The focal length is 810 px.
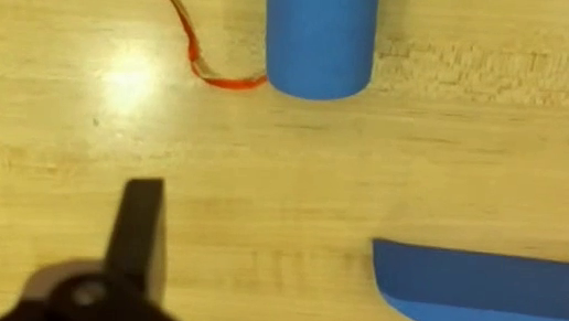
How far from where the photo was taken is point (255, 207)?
0.36 metres

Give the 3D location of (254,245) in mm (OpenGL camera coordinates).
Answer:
(-14, -39, -371)

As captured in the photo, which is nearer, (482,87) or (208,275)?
(482,87)

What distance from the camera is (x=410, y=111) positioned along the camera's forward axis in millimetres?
330

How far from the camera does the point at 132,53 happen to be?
12.64 inches

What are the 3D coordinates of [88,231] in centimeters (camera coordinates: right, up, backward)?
(-9.1, -3.3, -37.2)

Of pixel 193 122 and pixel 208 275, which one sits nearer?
pixel 193 122

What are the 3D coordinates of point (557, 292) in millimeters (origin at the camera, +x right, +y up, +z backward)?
(113, -55, -347)

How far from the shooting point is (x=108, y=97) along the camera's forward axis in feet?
1.09

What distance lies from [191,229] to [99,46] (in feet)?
0.32

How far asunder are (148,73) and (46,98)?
0.05 meters

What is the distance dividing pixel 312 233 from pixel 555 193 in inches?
4.10

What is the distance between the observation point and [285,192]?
1.163 feet

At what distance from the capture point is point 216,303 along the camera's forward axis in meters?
0.39

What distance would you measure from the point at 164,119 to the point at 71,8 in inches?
2.37

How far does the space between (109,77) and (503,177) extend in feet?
0.55

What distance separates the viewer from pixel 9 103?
1.102 ft

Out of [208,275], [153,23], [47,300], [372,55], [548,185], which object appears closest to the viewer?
[47,300]

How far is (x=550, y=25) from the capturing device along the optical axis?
1.006ft

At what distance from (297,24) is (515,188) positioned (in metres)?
0.13

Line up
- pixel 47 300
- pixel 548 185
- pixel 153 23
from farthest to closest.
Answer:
1. pixel 548 185
2. pixel 153 23
3. pixel 47 300

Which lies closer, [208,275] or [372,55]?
[372,55]

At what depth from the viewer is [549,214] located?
35.2cm
